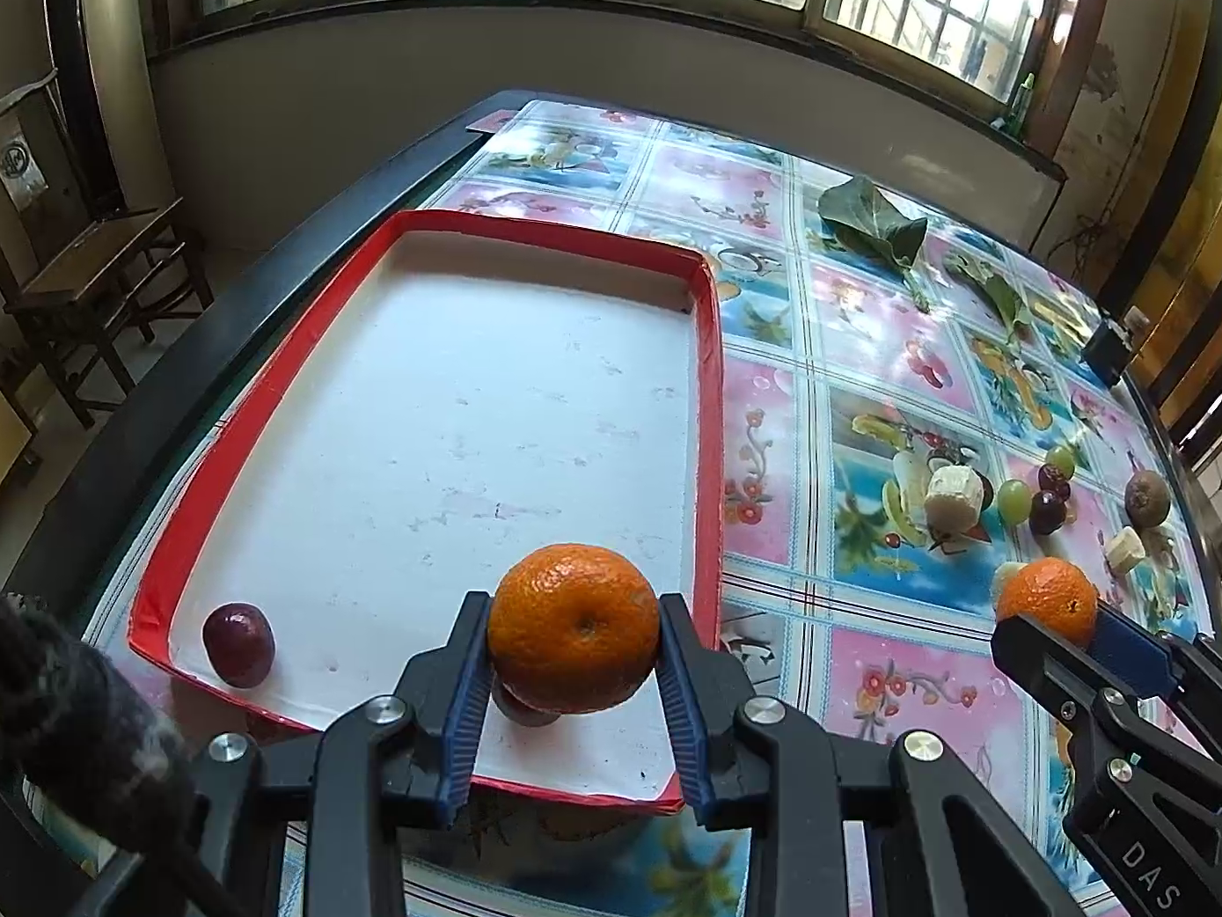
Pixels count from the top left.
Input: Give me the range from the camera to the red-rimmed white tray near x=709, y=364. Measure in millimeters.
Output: 256 mm.
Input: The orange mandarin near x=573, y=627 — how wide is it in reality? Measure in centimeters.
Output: 3.4 cm.
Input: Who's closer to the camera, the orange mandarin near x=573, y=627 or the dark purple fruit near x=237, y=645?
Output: The orange mandarin.
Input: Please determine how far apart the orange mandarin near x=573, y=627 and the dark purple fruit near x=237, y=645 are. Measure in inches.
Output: 5.1 in.
